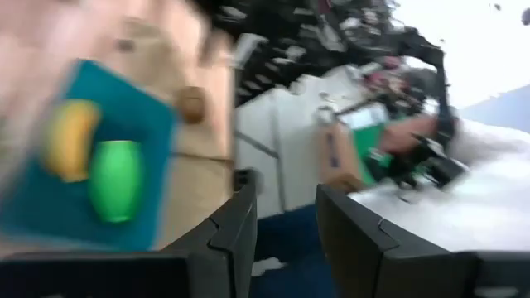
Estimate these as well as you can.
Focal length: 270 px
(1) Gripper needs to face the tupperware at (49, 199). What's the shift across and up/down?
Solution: left: 9.2 inches / down: 3.3 inches
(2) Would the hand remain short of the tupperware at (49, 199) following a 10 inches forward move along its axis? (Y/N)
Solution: N
